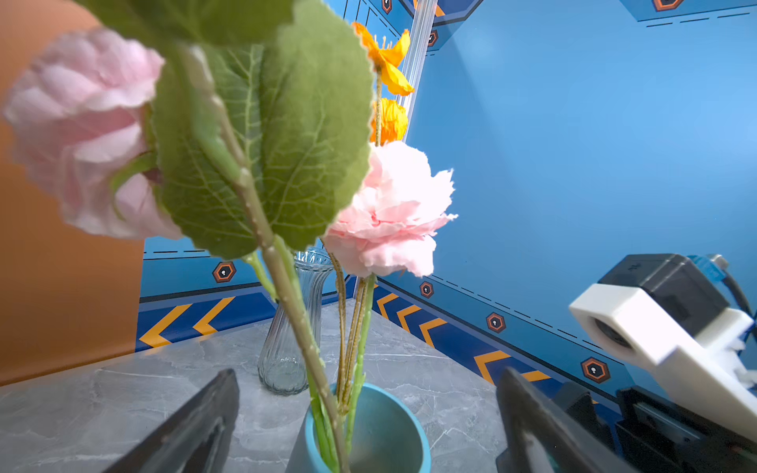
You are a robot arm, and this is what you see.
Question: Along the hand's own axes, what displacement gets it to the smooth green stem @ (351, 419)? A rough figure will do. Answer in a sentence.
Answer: Getting the fingertips onto the smooth green stem @ (351, 419) requires moving 0 inches to the left, 3 inches down and 1 inch forward.

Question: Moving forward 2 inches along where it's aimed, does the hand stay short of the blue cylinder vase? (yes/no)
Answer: no

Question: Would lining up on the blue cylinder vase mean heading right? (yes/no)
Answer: yes

